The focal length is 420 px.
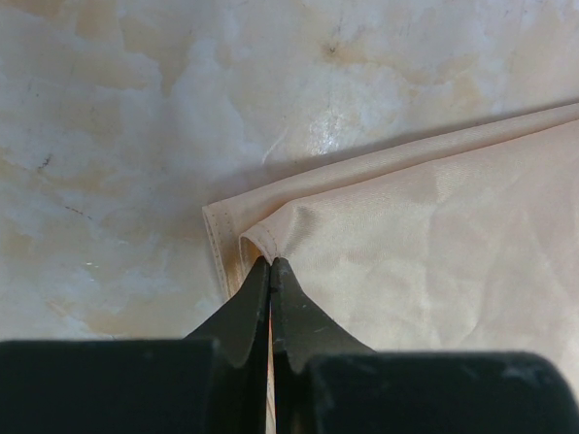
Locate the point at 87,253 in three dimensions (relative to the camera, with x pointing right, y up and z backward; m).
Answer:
(-0.072, -0.013, -0.147)

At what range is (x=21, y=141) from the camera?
0.410ft

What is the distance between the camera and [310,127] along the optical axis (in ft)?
0.50

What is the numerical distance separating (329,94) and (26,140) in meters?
0.10

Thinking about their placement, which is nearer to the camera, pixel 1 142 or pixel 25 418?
pixel 25 418

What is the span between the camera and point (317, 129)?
0.15m

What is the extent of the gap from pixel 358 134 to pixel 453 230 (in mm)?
73

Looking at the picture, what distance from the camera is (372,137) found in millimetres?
161

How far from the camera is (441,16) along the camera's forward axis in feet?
0.49

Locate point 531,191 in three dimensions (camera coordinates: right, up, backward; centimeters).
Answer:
(11.5, 1.2, -20.3)

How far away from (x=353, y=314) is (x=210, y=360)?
0.566ft

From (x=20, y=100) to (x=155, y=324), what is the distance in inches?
3.74

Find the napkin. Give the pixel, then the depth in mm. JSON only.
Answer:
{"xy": [485, 224], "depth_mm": 203}

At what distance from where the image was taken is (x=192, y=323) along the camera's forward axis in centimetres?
17.3

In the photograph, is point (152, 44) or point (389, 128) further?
point (389, 128)

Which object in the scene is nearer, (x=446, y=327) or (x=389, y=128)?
(x=389, y=128)

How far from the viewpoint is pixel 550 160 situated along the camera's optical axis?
0.648ft

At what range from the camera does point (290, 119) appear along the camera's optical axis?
0.15 m
